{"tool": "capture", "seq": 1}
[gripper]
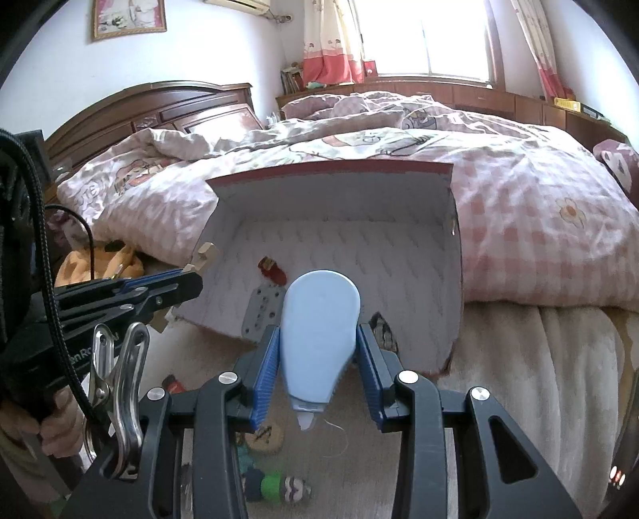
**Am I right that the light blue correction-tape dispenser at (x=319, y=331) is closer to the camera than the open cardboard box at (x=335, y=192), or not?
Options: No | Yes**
Yes

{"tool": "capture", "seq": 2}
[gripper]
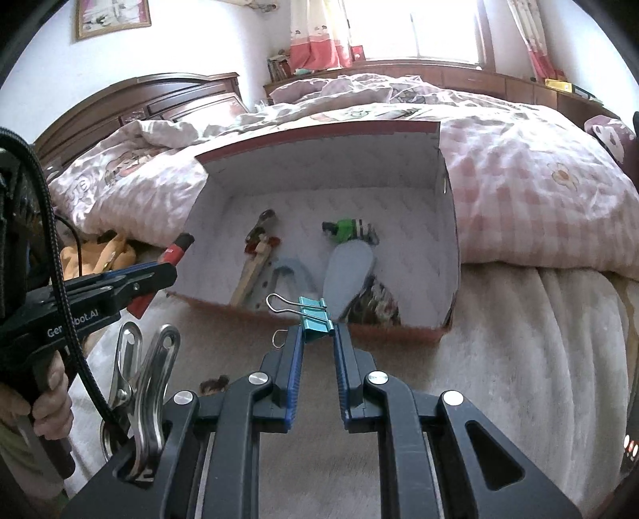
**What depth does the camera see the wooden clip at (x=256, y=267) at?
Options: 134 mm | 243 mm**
243 mm

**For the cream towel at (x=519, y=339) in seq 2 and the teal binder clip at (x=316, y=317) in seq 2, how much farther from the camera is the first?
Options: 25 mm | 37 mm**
25 mm

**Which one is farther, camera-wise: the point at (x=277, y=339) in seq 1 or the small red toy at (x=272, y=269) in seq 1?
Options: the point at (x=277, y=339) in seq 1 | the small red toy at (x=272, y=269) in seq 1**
the small red toy at (x=272, y=269) in seq 1

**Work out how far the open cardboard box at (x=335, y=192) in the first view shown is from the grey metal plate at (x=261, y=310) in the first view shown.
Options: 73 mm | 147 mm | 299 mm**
147 mm

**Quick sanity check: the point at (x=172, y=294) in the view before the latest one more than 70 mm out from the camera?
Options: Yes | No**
Yes

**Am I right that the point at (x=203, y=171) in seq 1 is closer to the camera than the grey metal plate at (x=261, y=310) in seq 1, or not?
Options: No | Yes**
No

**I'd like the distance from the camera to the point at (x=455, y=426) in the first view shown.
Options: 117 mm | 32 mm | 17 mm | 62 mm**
62 mm

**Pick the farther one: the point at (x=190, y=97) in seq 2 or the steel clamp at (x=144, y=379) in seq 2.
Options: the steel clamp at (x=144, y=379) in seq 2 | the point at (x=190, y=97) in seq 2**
the point at (x=190, y=97) in seq 2

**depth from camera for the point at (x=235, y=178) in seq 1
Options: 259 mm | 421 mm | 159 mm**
259 mm

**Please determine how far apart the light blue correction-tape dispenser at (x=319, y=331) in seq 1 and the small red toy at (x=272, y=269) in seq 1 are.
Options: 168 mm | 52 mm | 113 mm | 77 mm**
168 mm

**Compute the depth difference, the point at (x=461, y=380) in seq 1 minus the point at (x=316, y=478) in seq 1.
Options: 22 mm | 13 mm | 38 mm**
38 mm

